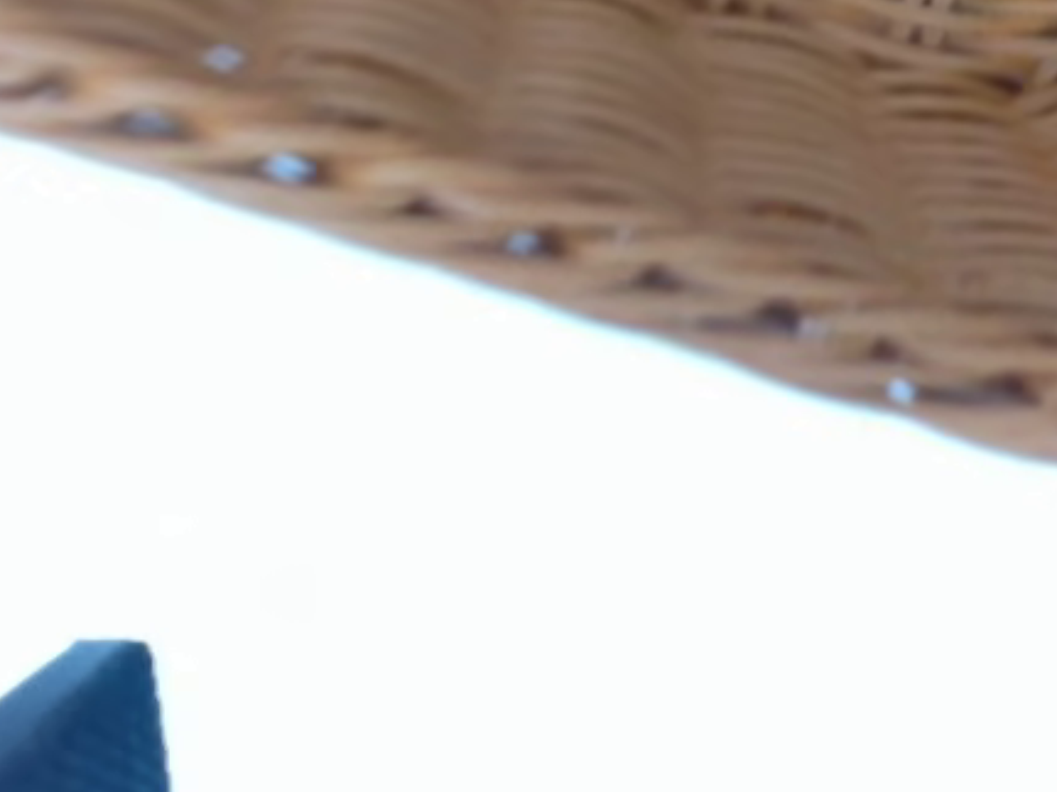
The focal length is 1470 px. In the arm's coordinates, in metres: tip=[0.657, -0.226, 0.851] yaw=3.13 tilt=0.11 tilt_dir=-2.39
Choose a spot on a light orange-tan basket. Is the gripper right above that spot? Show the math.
Light orange-tan basket: pixel (938, 74)
Going straight down, the gripper lands at: (594, 286)
Gap right in the image ≈ 0.053 m
Gap up in the image ≈ 0.033 m
Image right, in the arm's axes = (cos(yaw), sin(yaw)) = (cos(3.13), sin(3.13)) = (-1.000, 0.012)
Image up, in the arm's axes = (-sin(yaw), cos(yaw)) = (-0.012, -1.000)
Move = gap right * image right + gap up * image up = 0.053 * (-1.000, 0.012) + 0.033 * (-0.012, -1.000) = (-0.053, -0.032) m
Target = tip + move = (0.657, -0.226) + (-0.053, -0.032) = (0.604, -0.258) m
Distance to move = sqrt((-0.053)^2 + (-0.032)^2) = 0.062 m
Lined up (within 0.02 m)? 0.062 >= 0.02, so no
